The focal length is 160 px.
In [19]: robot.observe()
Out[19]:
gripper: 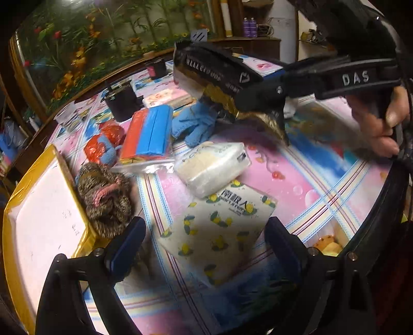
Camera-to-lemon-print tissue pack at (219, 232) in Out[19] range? 3.7 inches.
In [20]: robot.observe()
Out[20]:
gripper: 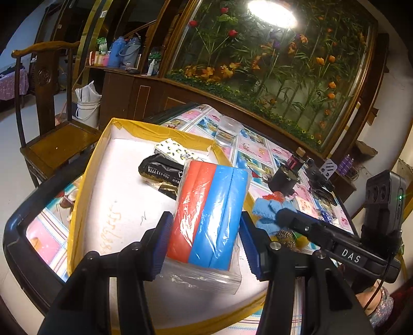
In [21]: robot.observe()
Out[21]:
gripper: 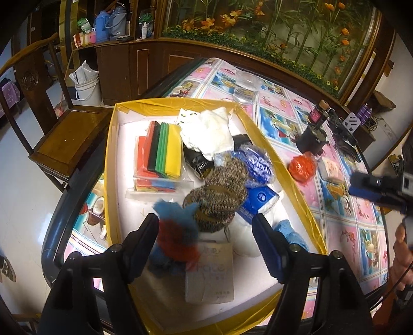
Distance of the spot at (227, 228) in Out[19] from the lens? 3.7 inches.
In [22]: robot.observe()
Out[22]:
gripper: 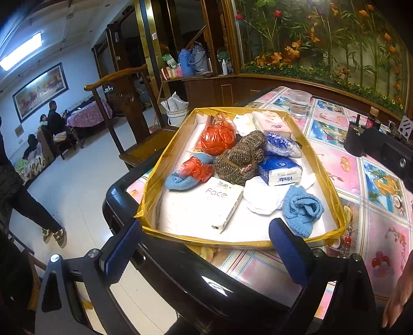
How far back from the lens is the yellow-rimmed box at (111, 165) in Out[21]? 6.4 inches.
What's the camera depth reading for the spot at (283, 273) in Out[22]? 5.1 inches.
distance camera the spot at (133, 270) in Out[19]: 4.2 inches.
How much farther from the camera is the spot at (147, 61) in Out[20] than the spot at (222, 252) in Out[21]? 41.7 inches.
